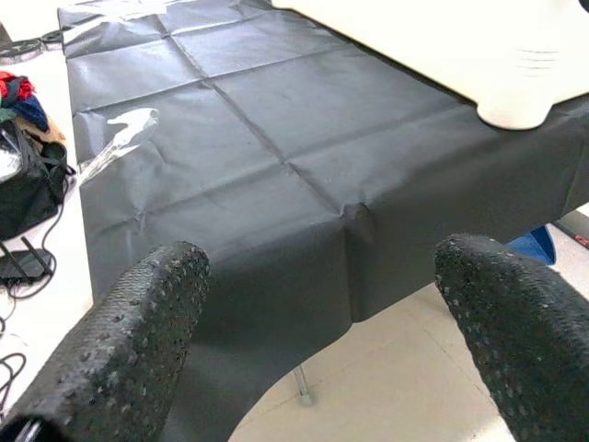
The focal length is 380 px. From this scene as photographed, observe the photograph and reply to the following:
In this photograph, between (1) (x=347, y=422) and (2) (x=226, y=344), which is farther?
(1) (x=347, y=422)

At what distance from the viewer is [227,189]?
0.298 m

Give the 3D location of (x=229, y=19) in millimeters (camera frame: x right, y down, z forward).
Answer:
(-119, -329, 623)

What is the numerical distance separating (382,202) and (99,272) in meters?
0.204

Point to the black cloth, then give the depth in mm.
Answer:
(277, 184), 300 mm

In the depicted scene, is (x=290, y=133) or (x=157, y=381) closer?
(x=157, y=381)

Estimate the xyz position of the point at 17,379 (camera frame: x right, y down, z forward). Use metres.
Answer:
(-0.660, 0.379, 0.866)

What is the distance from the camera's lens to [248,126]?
36.8cm

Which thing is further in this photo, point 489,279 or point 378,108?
point 378,108

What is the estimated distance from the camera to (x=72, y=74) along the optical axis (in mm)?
494

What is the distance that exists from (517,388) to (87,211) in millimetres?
305

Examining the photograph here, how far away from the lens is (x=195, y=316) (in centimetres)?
9.4

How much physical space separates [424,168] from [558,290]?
0.251 meters

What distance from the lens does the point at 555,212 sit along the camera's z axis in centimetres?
38.7

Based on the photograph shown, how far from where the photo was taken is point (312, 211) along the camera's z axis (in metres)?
0.277

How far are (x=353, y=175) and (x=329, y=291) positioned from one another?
3.72 inches

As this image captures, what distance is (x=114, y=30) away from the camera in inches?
24.02

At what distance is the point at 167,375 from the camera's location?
0.073 m
